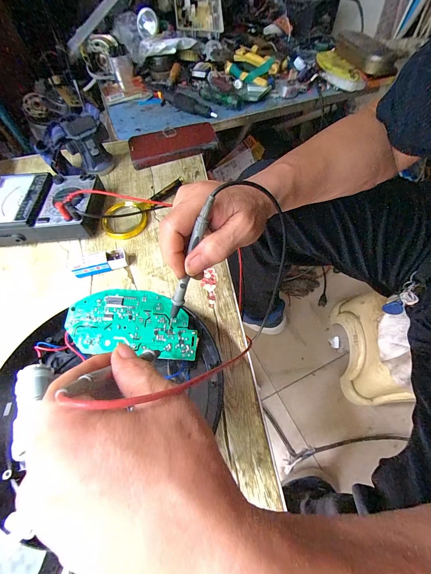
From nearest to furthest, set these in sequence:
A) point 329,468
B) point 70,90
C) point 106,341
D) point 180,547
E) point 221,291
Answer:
point 180,547, point 106,341, point 221,291, point 329,468, point 70,90

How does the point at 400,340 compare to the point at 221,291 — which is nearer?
the point at 221,291

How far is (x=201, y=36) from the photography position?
669mm

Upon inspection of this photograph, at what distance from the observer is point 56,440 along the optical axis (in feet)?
0.355

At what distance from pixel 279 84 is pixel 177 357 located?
66.5cm

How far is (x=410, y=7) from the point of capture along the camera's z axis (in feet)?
2.738

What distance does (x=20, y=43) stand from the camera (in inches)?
26.16

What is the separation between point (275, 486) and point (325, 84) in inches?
30.98

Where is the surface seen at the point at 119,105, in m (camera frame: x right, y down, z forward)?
(-0.227, -0.427, 0.608)

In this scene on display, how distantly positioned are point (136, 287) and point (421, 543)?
33.3 centimetres

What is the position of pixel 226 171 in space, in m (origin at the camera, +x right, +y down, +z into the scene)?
(0.034, -0.355, 0.793)

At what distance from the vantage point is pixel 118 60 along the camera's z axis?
23.37 inches

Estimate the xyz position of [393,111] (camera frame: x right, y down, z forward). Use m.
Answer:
(0.700, -0.692, 1.016)

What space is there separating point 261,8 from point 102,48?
1.557 feet

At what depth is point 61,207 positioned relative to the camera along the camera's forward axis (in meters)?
0.353

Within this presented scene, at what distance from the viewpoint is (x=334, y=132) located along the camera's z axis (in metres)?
0.329

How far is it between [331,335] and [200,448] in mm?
761

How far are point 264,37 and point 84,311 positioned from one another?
0.867 meters

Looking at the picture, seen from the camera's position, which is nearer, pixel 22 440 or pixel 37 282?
pixel 22 440

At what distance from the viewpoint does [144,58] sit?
24.96 inches

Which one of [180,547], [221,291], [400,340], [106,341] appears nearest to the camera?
[180,547]

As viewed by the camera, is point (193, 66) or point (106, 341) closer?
point (106, 341)

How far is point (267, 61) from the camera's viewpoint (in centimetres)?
58.4
